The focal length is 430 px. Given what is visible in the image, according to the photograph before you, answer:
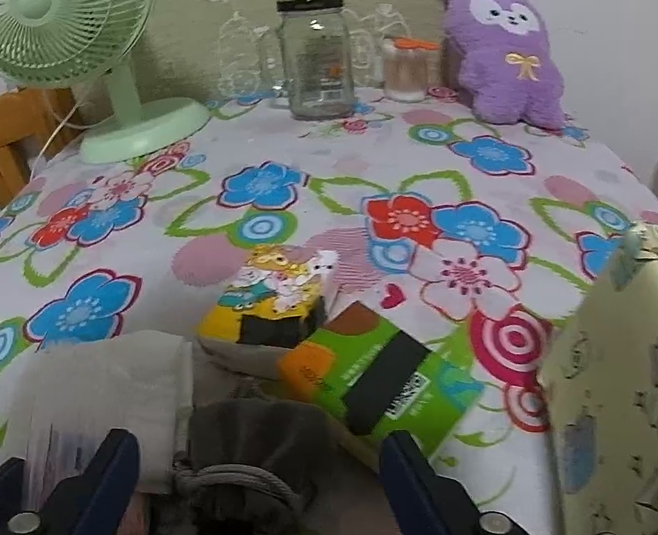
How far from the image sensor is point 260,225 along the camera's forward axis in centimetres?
29.9

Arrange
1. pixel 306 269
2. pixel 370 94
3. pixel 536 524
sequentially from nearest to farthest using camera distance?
pixel 536 524, pixel 306 269, pixel 370 94

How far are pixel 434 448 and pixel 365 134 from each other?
13.56 inches

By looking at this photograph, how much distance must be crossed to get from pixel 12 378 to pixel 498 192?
14.62 inches

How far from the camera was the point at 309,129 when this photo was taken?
0.441 metres

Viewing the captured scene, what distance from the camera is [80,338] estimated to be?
0.220 meters

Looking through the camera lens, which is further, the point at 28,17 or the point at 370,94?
the point at 370,94

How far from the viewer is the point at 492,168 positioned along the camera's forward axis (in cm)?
35.9

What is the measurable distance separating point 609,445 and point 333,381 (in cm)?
10.6

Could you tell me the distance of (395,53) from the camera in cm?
46.7

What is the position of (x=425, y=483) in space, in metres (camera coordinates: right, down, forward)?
(0.023, 0.047, 0.085)

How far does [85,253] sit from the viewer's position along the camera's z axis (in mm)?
294

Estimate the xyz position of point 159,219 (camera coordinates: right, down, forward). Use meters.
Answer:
(-0.133, -0.041, 0.320)

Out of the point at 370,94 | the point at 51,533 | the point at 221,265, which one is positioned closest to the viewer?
the point at 51,533

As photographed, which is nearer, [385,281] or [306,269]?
[306,269]

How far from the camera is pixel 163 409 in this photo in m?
0.143

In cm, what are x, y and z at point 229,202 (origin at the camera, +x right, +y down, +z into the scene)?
(-7.7, -5.2, 33.0)

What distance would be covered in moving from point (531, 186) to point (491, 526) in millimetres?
324

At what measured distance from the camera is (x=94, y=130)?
18.92 inches

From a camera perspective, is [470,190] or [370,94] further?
[370,94]

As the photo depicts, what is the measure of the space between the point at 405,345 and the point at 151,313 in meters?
0.149

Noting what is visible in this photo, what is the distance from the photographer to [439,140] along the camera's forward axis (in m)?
0.405

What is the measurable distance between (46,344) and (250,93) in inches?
18.48
